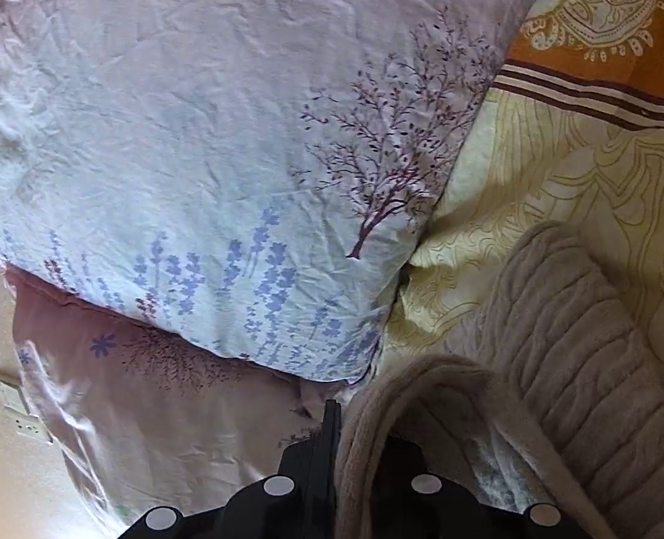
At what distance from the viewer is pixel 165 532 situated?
57mm

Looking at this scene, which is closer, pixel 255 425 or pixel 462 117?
pixel 462 117

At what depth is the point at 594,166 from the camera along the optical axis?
114mm

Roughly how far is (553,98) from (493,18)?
0.166 ft

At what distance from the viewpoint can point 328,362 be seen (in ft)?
0.924

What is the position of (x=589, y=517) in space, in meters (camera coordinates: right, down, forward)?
(0.061, 0.057, 0.060)

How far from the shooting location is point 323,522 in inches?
2.55

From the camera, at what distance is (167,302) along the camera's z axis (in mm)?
239

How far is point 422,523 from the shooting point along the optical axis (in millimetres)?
63

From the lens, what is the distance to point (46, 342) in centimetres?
28.7

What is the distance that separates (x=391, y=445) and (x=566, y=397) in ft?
0.165

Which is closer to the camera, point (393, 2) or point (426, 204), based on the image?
point (393, 2)

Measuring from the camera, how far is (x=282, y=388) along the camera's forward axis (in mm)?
331

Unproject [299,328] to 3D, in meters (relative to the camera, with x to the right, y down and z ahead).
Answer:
(-0.023, 0.040, 0.258)

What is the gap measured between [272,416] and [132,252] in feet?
0.622

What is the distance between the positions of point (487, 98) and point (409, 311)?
0.141 m

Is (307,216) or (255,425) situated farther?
(255,425)

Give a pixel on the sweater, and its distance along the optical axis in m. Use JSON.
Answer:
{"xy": [589, 358], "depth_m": 0.084}
